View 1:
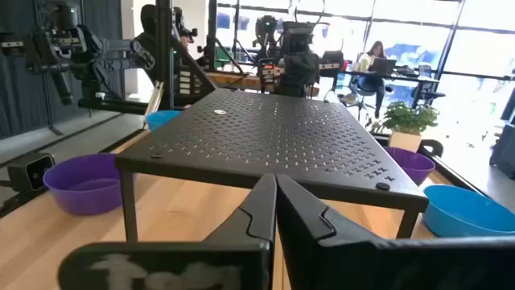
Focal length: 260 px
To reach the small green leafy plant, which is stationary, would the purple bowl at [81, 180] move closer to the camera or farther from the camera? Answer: farther
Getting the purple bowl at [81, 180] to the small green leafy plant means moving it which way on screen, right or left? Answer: right
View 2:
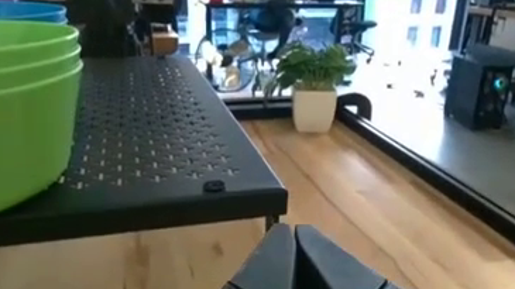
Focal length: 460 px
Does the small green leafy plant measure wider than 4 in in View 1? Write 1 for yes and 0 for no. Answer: 0
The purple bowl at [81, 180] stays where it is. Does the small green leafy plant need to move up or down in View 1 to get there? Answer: down
